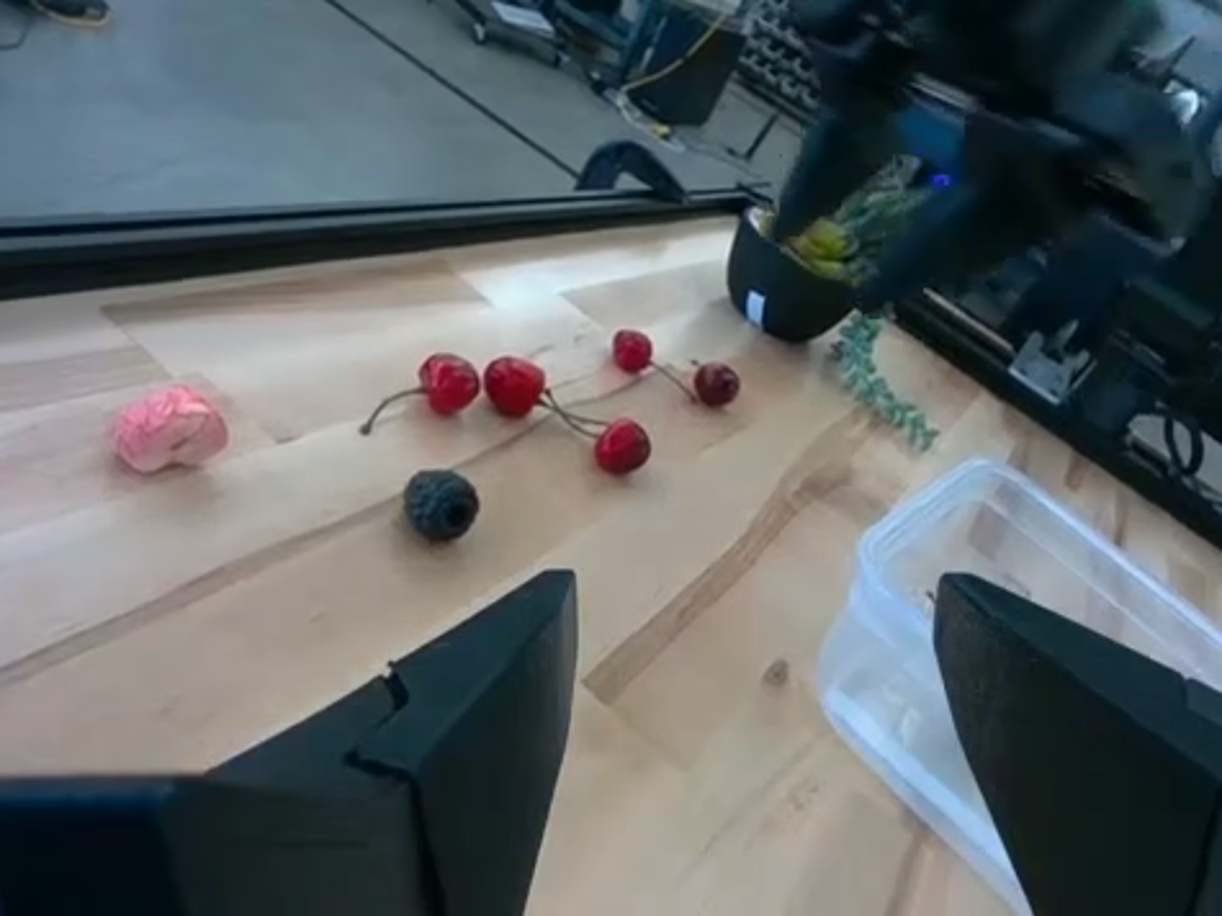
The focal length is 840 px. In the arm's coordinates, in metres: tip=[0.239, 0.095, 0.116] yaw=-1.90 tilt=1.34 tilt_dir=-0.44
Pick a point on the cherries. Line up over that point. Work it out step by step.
Cherries: pixel (518, 389)
Where the gripper would land: below the image
Gap right in the image ≈ -0.032 m
Gap up in the image ≈ 0.233 m
Image right, in the arm's axes = (cos(yaw), sin(yaw)) = (cos(-1.90), sin(-1.90)) = (-0.323, -0.946)
Image up, in the arm's axes = (-sin(yaw), cos(yaw)) = (0.946, -0.323)
Move = gap right · image right + gap up · image up = -0.032 · (-0.323, -0.946) + 0.233 · (0.946, -0.323) = (0.231, -0.045) m
Target = tip + move = (0.239, 0.095) + (0.231, -0.045) = (0.470, 0.050) m
Distance to move = √(0.231² + (-0.045)²) = 0.235 m
Lined up before the move (within 0.02 m)? 0.235 ≥ 0.02, so no
